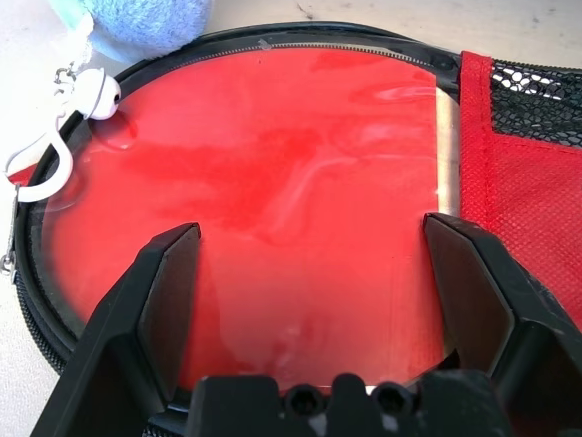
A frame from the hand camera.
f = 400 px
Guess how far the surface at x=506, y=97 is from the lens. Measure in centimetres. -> ~15.3 centimetres
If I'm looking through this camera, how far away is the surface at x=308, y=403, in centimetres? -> ~6.6 centimetres
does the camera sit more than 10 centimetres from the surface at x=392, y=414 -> no
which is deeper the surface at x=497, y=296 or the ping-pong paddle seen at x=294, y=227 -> the ping-pong paddle seen at x=294, y=227
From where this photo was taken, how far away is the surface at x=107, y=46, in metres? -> ~0.196 metres
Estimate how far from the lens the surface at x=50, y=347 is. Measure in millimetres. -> ~121 millimetres
